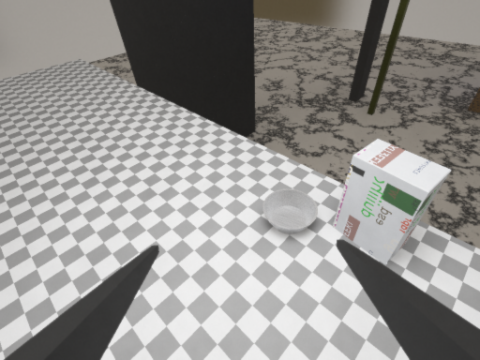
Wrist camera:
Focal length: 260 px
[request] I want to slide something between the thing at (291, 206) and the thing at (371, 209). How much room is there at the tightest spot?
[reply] 2 centimetres.
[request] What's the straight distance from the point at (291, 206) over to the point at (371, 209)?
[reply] 10 centimetres.
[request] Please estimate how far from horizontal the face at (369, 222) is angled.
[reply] 90°.
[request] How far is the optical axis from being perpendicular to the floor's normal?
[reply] 41°.
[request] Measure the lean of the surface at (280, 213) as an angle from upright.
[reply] 89°.
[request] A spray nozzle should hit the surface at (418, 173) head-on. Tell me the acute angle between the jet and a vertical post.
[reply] 0°.
